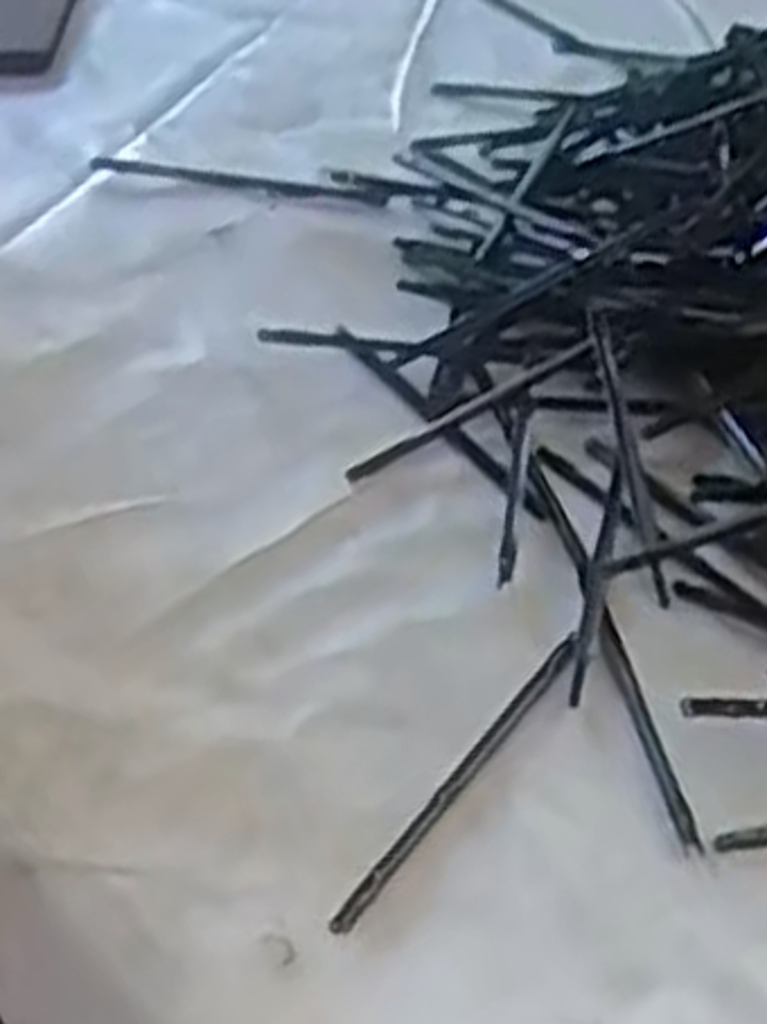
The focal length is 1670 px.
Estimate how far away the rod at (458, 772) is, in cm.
48.8
